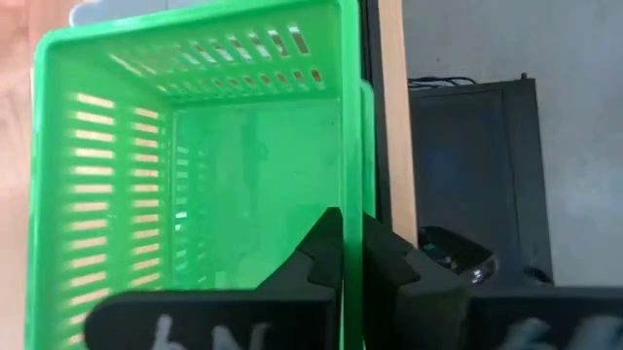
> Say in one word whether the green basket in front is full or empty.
Empty
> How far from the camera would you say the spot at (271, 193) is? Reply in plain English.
The spot at (271, 193) lies at roughly 162 mm from the camera.
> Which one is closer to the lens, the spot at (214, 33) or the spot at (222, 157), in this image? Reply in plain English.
Weighing the spot at (214, 33) against the spot at (222, 157) for camera distance, the nearer is the spot at (214, 33).
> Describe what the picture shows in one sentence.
A dark gripper is at the rim of a bright green plastic basket with slotted sides, with a wooden surface on the left and a black object on a grey surface on the right.
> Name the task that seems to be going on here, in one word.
Grasping
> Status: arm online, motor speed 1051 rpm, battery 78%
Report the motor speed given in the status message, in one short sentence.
The motor speed is 1051 rpm.
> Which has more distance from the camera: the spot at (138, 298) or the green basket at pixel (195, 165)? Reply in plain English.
Comparing the spot at (138, 298) and the green basket at pixel (195, 165), the more distant object is the green basket at pixel (195, 165).
